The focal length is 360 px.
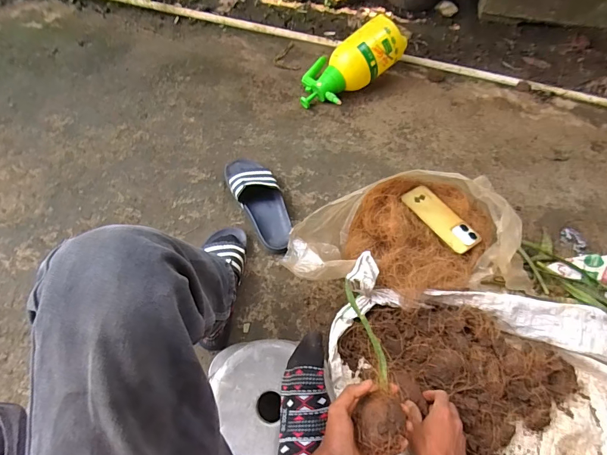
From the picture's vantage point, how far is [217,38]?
105.5 centimetres

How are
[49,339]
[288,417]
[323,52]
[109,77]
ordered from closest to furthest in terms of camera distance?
[49,339] → [288,417] → [109,77] → [323,52]

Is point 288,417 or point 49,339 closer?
point 49,339

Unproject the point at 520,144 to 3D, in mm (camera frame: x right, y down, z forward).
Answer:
(547, -211, 975)

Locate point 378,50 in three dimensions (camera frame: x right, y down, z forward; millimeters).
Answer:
(182, -438, 922)

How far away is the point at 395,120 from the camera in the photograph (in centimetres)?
99.0

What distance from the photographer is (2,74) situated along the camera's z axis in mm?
919

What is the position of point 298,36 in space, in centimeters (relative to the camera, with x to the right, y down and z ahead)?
(-1.9, -56.3, 107.5)

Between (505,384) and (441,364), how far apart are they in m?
0.109

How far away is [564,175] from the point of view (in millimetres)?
944

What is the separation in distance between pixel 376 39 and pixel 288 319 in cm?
70.4

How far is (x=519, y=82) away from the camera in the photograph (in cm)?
105.3

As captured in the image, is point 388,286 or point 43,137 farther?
point 43,137

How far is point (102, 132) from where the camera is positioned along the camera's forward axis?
34.84 inches

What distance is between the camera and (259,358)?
0.570 meters

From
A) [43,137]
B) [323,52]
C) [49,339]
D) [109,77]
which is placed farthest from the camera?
[323,52]

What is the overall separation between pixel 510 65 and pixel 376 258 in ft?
2.507

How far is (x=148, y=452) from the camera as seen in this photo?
0.840 feet

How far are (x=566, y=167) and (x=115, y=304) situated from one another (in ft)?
3.516

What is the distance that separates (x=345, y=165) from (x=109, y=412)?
76.7 cm

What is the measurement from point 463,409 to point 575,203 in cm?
57.6

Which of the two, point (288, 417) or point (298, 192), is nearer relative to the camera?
point (288, 417)

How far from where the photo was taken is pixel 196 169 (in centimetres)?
87.2
